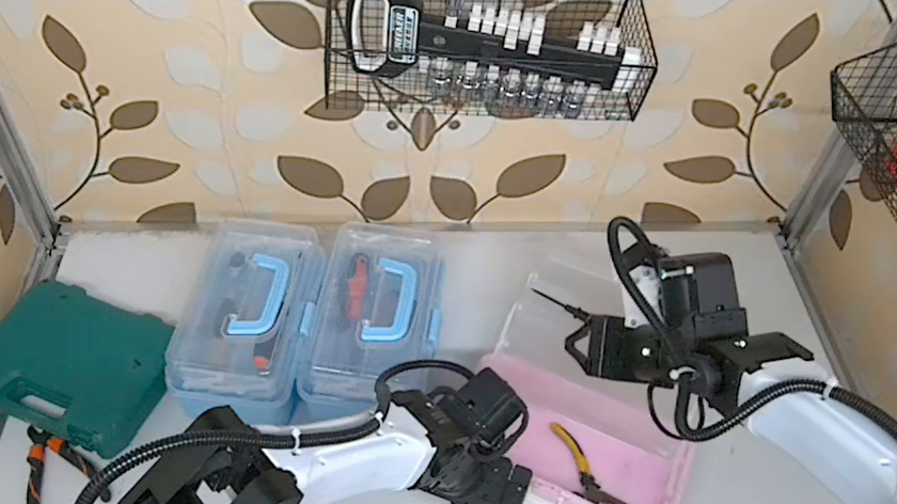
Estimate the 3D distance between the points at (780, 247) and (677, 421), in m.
0.722
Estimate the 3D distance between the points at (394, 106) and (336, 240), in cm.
21.4
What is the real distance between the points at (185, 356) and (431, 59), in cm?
45.6
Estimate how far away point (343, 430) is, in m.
0.605
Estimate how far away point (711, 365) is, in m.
0.658
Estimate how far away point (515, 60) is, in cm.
85.4
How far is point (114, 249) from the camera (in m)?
1.218
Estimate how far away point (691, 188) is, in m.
1.197
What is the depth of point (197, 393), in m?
0.962
